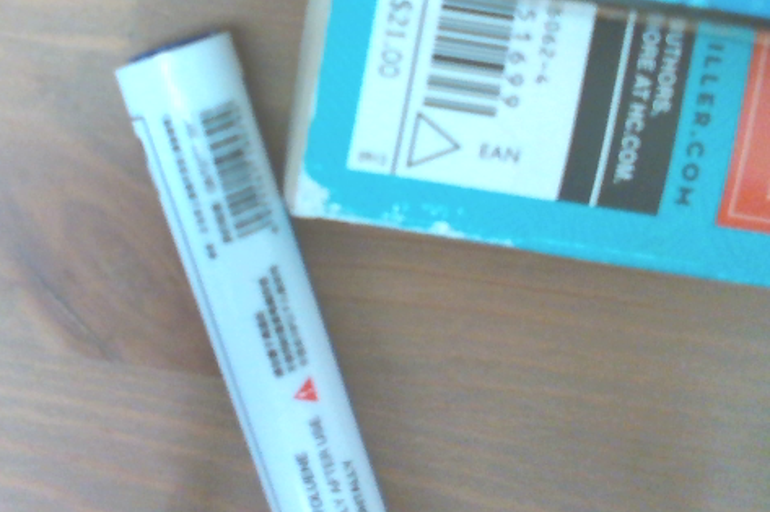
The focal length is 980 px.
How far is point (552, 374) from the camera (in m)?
0.152
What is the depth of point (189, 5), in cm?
14.5
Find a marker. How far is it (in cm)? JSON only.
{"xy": [249, 291], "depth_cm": 13.3}
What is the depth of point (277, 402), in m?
0.134
